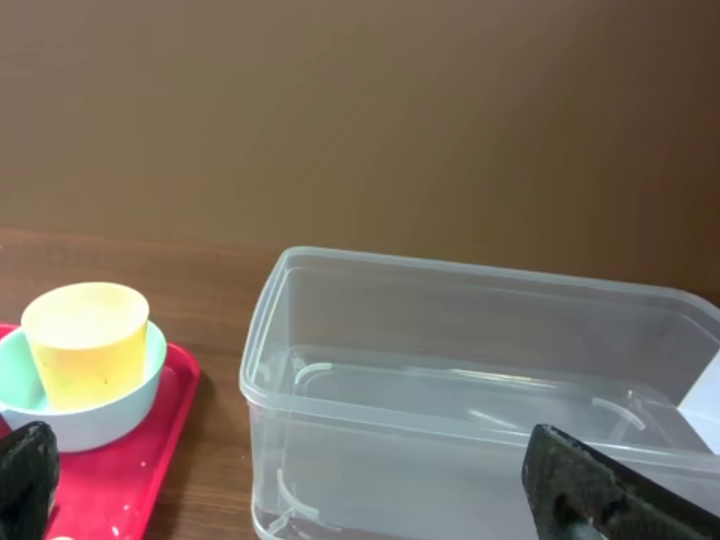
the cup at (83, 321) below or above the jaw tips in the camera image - above
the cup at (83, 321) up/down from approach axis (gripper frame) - 89 millimeters down
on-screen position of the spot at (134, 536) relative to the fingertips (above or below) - below
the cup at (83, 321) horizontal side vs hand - left
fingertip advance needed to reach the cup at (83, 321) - 196 millimeters
